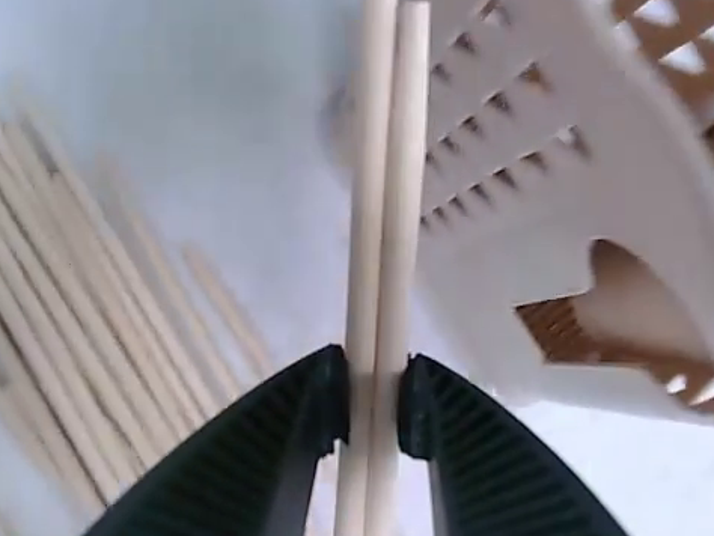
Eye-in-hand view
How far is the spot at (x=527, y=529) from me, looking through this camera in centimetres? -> approx. 8.5 centimetres
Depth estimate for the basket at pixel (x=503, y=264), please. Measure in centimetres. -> approx. 20.4 centimetres
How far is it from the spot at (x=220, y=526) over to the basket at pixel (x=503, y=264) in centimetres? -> approx. 13.7 centimetres
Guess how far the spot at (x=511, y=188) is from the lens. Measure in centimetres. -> approx. 17.8 centimetres
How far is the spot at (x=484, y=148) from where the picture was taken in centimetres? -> approx. 17.9 centimetres
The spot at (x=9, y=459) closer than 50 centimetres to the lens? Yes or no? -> yes
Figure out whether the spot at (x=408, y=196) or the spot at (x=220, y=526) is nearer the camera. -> the spot at (x=220, y=526)
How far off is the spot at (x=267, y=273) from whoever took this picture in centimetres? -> approx. 24.6 centimetres
